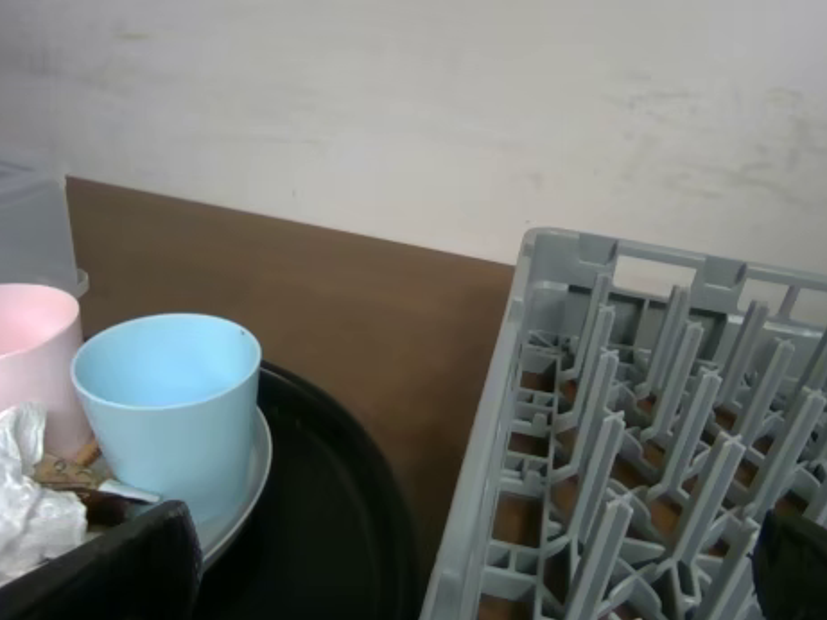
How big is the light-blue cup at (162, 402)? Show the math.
Physical span ≈ 8.5 cm
Edge pixels: (155, 491), (170, 315)
Span in the image = √((170 - 155)² + (491 - 315)²) = 177 px
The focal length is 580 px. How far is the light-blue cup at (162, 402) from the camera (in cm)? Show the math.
Distance = focal length × physical span / span in the image = 580 × 8.5 / 177 = 27.9 cm
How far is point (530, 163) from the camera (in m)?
0.583
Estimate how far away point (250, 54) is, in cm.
59.7
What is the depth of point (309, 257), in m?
0.594
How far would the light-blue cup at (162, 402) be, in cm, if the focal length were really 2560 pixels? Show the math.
Distance = focal length × physical span / span in the image = 2560 × 8.5 / 177 = 122.9 cm
